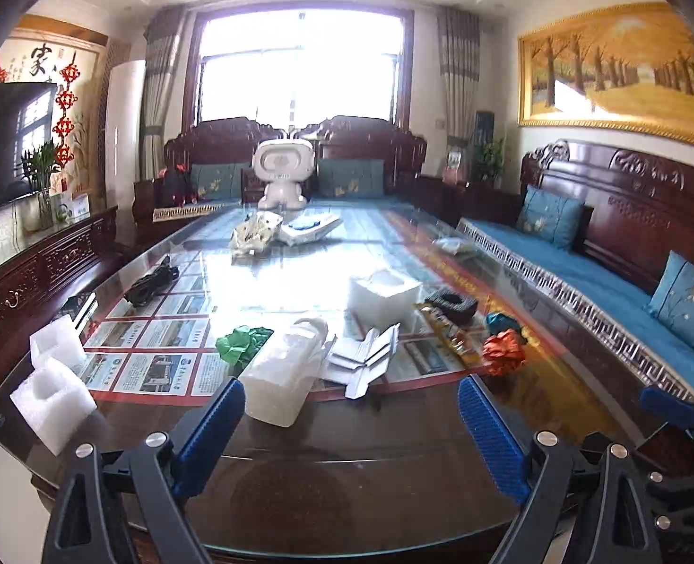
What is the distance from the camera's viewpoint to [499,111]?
6.542ft

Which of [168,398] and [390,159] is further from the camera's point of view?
[390,159]

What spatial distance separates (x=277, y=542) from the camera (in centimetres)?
13.1

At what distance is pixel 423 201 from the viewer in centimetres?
184.2

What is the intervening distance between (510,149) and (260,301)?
2.389 m

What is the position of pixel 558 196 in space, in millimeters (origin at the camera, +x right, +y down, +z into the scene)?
(1249, -533, 1339)

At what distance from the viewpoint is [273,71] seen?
6.655 feet

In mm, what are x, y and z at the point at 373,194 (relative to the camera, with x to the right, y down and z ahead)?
(201, -682, 2186)

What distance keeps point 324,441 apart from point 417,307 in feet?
0.748

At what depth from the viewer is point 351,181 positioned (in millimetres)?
2149

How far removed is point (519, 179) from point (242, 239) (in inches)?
82.79

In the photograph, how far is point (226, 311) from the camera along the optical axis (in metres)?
0.404

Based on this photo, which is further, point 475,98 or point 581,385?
point 475,98

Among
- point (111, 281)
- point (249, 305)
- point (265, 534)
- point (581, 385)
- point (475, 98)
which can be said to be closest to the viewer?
point (265, 534)

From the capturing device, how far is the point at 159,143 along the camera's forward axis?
197.2cm

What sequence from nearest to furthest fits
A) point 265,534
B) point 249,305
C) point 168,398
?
point 265,534 < point 168,398 < point 249,305

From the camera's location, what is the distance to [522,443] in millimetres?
62

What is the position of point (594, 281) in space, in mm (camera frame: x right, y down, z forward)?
(1052, -23, 905)

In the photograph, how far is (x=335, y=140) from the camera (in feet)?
7.118

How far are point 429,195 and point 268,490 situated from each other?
1.892 m

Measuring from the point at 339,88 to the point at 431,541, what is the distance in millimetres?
2781

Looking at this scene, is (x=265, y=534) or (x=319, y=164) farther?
(x=319, y=164)

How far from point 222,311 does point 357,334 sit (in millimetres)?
202
